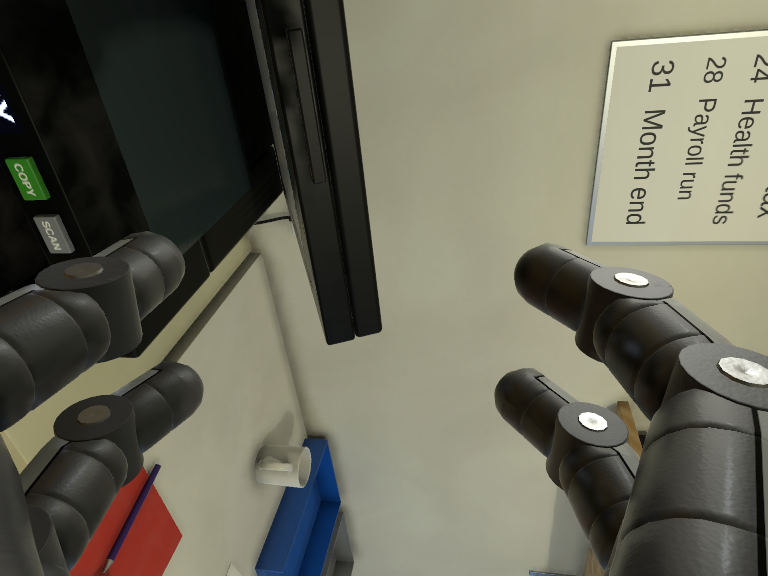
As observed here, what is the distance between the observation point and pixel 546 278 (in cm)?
11.8

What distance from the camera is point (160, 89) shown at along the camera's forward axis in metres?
0.493

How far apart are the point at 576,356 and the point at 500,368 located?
0.521 ft

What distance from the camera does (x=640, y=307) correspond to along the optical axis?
97 millimetres

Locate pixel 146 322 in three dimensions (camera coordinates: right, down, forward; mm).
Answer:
(-220, 32, 478)

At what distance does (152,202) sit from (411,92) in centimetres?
51.0

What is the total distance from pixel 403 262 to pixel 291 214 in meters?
0.415

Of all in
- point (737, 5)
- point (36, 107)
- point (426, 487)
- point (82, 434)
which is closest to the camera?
point (82, 434)

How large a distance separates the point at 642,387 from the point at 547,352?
104.7cm

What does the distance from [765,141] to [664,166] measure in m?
0.140

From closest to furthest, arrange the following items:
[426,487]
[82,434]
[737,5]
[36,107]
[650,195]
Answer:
[82,434] → [36,107] → [737,5] → [650,195] → [426,487]

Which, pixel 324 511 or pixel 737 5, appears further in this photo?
pixel 324 511

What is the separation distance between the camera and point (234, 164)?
0.638 meters

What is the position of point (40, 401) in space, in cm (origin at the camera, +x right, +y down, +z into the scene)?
(-5.6, 1.9, 8.4)

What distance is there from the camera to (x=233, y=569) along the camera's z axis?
96.3 cm

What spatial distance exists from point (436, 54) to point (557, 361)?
656 millimetres

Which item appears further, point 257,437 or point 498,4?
point 257,437

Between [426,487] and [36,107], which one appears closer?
[36,107]

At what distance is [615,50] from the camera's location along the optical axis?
2.492ft

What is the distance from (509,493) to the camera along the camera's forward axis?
134.4cm

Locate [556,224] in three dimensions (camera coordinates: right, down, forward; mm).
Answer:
(310, -114, 928)

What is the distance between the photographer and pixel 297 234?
0.585 metres

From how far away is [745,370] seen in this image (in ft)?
0.249
